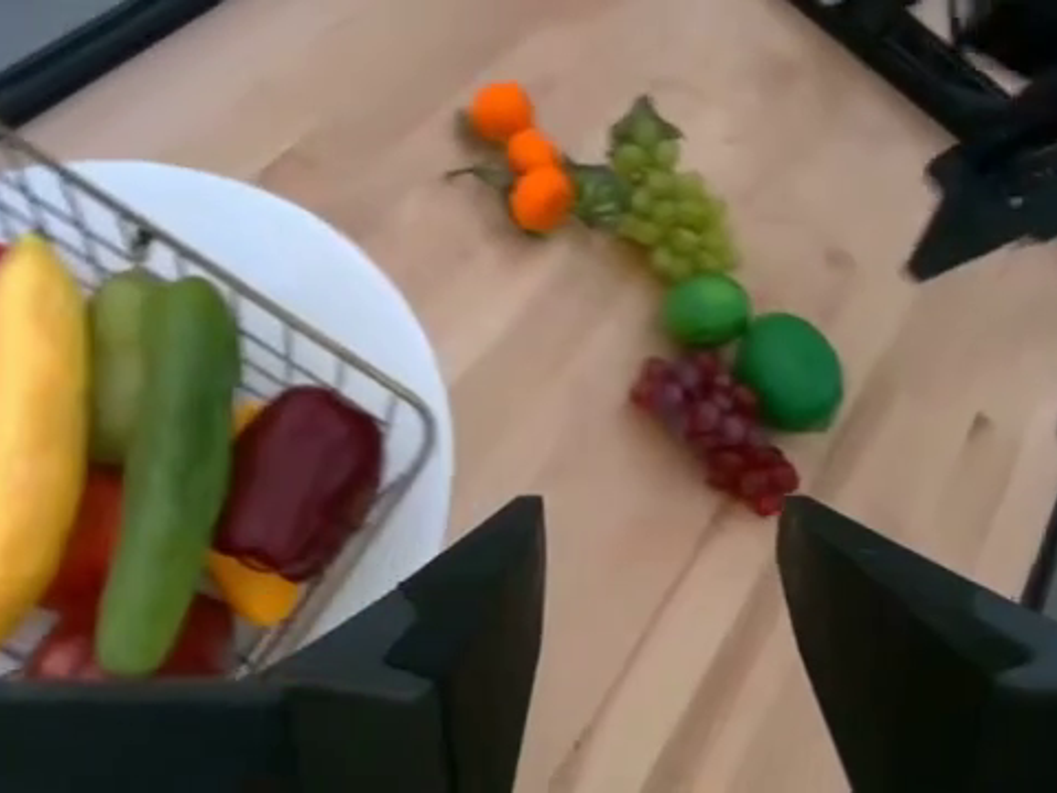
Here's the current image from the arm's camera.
I'm about to grab the round green fruit at (x=707, y=300). How wide is it? A rough figure will do. Approx. 58 mm
Depth reading at the cucumber at (x=179, y=454)? A rough figure will do. Approx. 279 mm
